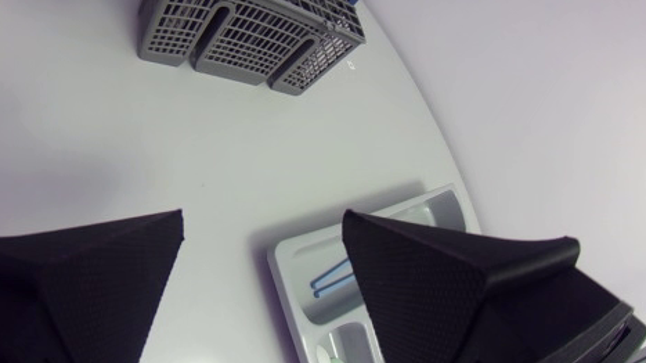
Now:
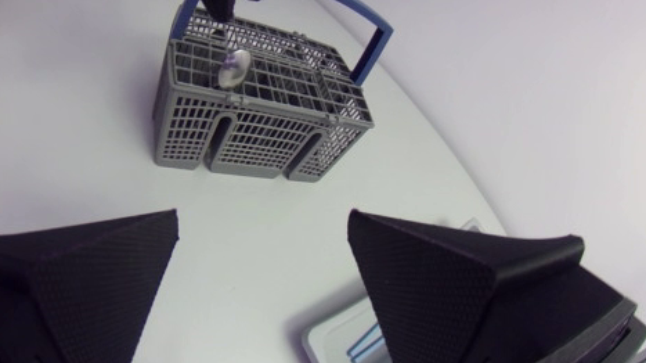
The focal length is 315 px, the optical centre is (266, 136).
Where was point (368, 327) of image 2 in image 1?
[338, 261]
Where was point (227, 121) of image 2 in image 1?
[224, 12]
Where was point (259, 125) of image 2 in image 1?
[255, 21]
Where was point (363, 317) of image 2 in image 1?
[333, 248]
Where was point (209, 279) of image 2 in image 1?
[177, 172]
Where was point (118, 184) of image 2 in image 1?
[99, 65]
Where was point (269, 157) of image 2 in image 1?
[257, 59]
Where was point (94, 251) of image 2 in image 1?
on the gripper
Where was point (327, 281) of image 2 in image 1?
[299, 202]
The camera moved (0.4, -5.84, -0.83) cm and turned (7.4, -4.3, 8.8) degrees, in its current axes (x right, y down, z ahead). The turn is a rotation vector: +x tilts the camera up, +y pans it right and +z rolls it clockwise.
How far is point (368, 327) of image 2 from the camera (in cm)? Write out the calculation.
Match in image 1: (338, 261)
Lens distortion: too large to triangulate
Depth ≈ 29.4 cm
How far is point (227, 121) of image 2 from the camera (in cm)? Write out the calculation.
Match in image 1: (224, 12)
Lens distortion: too large to triangulate
Depth ≈ 29.8 cm
